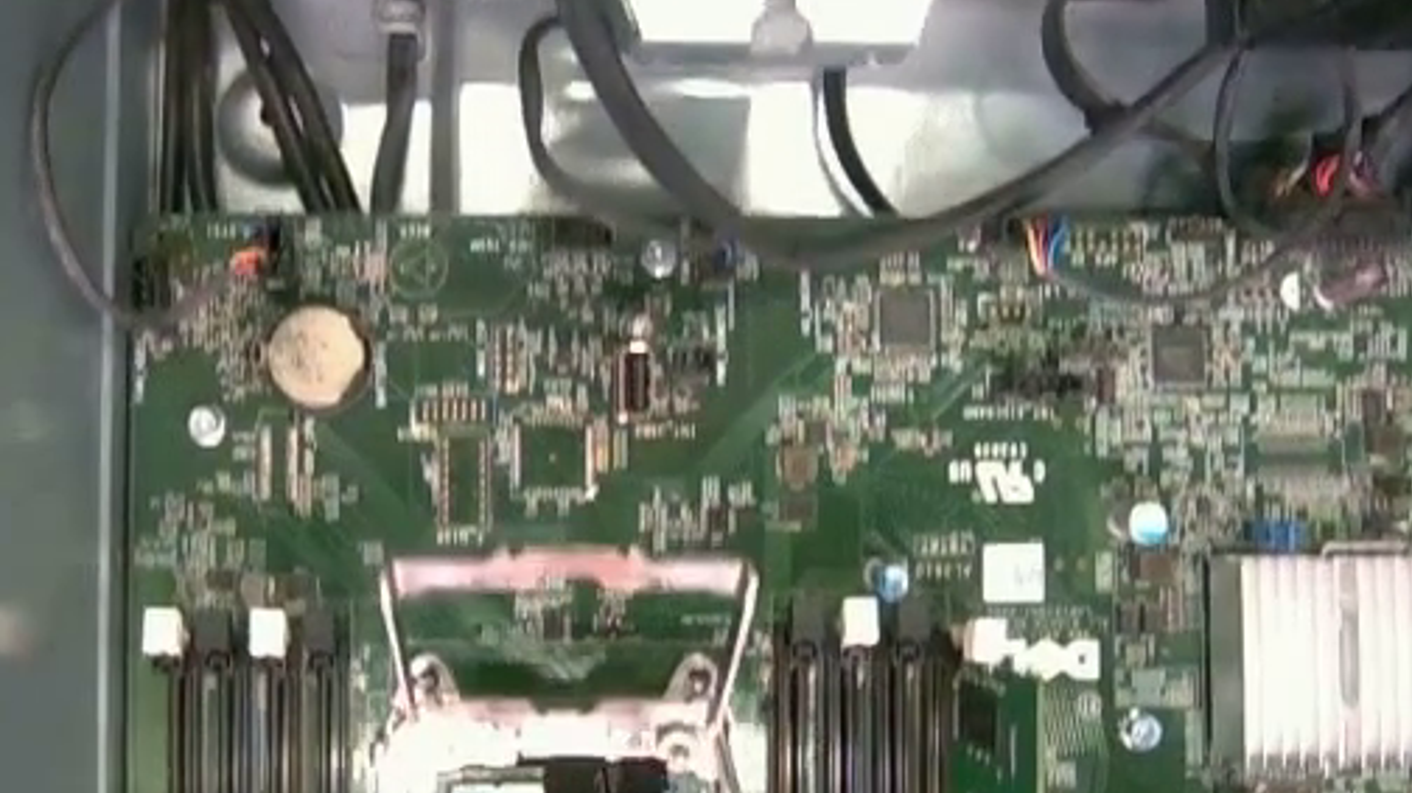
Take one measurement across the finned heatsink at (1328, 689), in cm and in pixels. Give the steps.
Physical size ≈ 4.3 cm
Endpoints: (1325, 556), (1330, 769)
Apparent size = √((1330 - 1325)² + (769 - 556)²) = 213 px
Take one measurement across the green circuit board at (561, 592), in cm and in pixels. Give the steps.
Physical size ≈ 22.8 cm
Endpoints: (133, 592), (1248, 592)
Apparent size = 1248 - 133 = 1115 px
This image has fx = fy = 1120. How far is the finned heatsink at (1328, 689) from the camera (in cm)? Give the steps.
Distance from the camera = focal length · physical size / apparent size = 1120 · 4.3 / 213 = 22.6 cm
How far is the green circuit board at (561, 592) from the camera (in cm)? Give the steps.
Distance from the camera = focal length · physical size / apparent size = 1120 · 22.8 / 1115 = 22.9 cm
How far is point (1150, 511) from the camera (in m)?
0.224
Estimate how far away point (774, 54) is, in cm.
15.9
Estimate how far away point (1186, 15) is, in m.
0.250
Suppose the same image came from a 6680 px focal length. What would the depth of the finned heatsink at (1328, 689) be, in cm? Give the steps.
Distance from the camera = focal length · physical size / apparent size = 6680 · 4.3 / 213 = 134.9 cm
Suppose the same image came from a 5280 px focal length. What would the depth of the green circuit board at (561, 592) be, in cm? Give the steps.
Distance from the camera = focal length · physical size / apparent size = 5280 · 22.8 / 1115 = 108.0 cm
